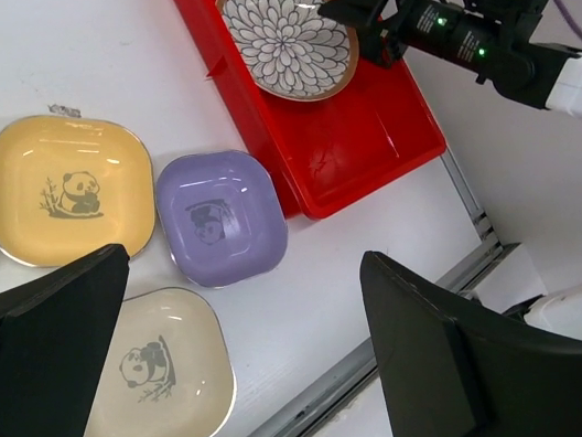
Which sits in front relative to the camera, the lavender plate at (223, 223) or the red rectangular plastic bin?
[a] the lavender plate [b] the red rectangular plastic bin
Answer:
[a] the lavender plate
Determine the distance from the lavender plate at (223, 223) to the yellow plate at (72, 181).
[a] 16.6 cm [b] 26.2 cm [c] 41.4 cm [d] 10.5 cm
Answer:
[a] 16.6 cm
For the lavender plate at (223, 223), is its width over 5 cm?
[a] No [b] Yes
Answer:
[b] Yes
